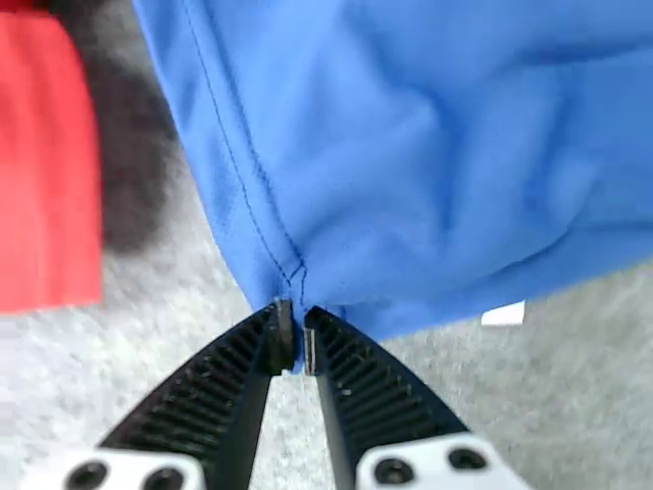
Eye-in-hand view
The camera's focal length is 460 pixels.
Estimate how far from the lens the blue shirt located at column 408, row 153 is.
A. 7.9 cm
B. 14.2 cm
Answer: B
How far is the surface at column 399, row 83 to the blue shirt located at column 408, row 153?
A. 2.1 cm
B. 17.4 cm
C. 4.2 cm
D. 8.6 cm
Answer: A
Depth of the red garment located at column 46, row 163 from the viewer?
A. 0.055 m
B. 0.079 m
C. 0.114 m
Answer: C
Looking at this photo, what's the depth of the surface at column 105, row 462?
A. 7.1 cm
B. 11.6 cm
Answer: A
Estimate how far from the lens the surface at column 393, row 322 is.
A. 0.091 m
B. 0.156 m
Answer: B
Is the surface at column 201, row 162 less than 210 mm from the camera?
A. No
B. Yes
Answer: B
